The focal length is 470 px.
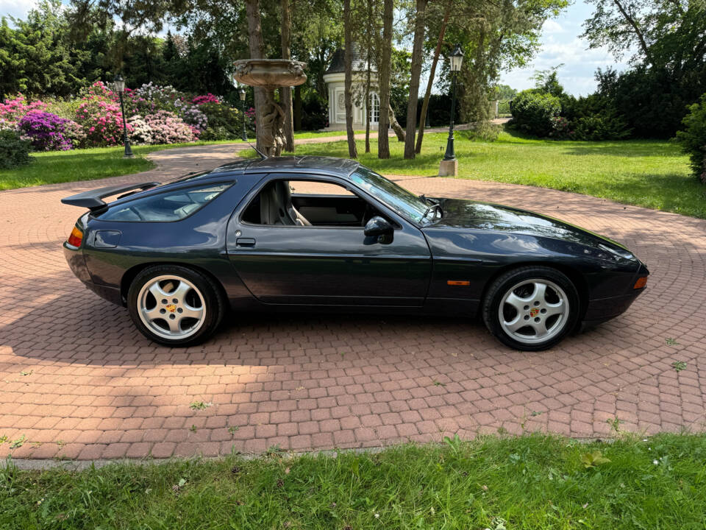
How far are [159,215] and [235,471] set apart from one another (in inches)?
92.4

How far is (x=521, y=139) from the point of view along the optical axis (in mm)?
32094

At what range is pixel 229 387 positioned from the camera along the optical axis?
3404mm

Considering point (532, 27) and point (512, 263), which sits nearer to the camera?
point (512, 263)

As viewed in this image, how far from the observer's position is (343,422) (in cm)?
301

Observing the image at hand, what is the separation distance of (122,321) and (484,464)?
11.7 feet

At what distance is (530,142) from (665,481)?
101ft

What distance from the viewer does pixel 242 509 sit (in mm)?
2273

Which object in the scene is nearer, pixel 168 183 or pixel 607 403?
pixel 607 403

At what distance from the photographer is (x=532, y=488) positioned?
2.41 meters

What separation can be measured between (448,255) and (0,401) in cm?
338

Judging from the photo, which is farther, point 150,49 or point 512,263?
point 150,49

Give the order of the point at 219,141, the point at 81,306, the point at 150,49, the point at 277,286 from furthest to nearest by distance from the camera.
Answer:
the point at 219,141, the point at 150,49, the point at 81,306, the point at 277,286

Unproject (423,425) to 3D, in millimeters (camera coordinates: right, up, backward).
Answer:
(449, -1016, -2969)

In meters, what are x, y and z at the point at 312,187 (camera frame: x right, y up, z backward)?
(-0.41, 0.79, -4.77)

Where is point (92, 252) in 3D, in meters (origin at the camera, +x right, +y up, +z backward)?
(-2.19, 0.10, -3.95)

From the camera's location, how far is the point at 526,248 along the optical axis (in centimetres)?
373

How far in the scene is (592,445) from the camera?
2744mm

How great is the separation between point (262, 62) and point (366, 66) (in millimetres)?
14343

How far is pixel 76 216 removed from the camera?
31.0 ft

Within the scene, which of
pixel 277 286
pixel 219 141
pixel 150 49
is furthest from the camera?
pixel 219 141

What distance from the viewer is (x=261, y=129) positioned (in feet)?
46.9

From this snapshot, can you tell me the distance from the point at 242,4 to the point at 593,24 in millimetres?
29526
